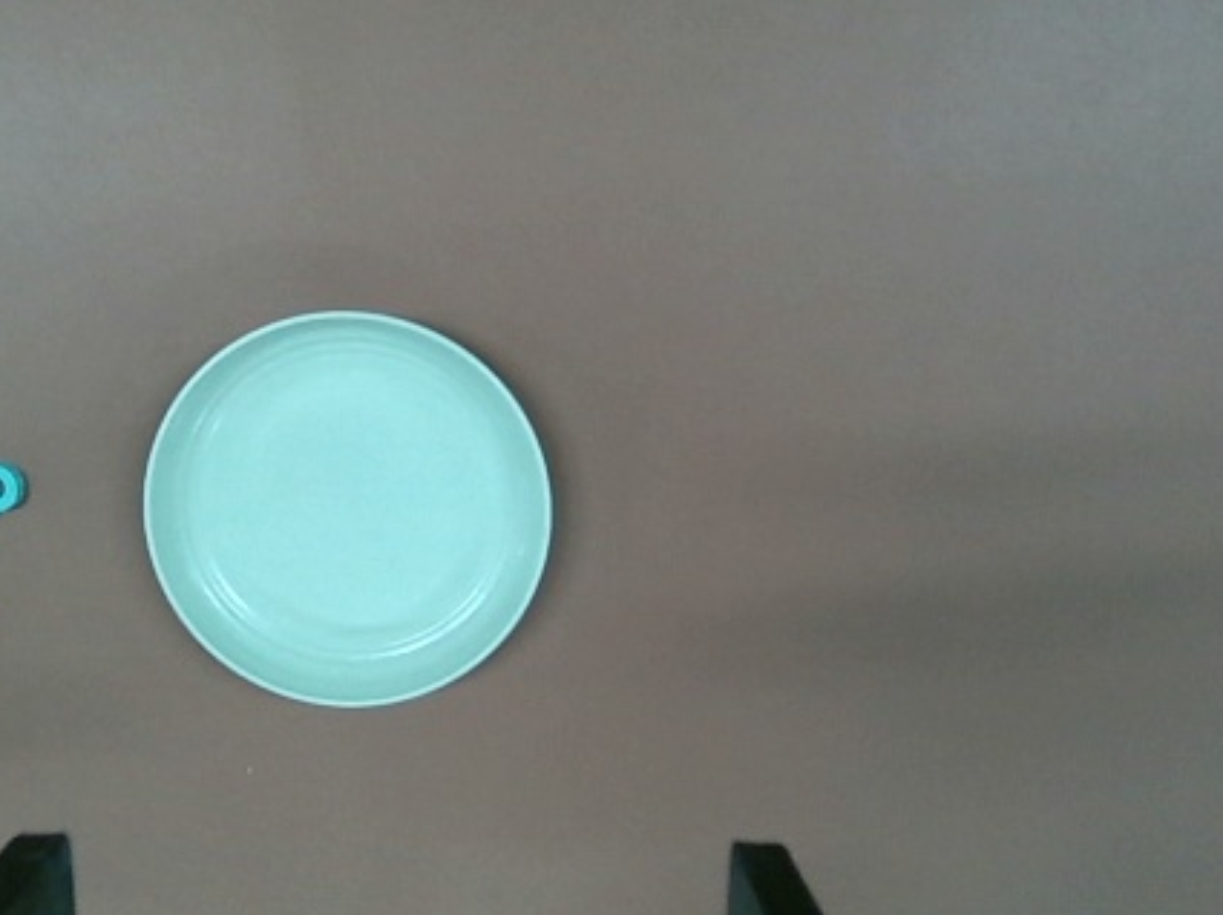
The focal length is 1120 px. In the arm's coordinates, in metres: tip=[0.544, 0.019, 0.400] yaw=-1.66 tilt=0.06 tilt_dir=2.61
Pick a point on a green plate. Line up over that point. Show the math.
Green plate: at (346, 473)
Spot straight below the gripper: (474, 449)
Offset right in the image: about -0.064 m
Offset up in the image: about -0.012 m
Image right, in the arm's axes = (cos(yaw), sin(yaw)) = (cos(-1.66), sin(-1.66)) = (-0.089, -0.996)
Image up, in the arm's axes = (-sin(yaw), cos(yaw)) = (0.996, -0.089)
Move = offset right * image right + offset up * image up = -0.064 * (-0.089, -0.996) + (-0.012) * (0.996, -0.089) = (-0.006, 0.065) m
Goal = tip + move = (0.544, 0.019) + (-0.006, 0.065) = (0.538, 0.084) m
Distance to move = sqrt((-0.006)^2 + 0.065^2) = 0.065 m
Lined up to begin with (within 0.02 m)? 0.065 >= 0.02, so no
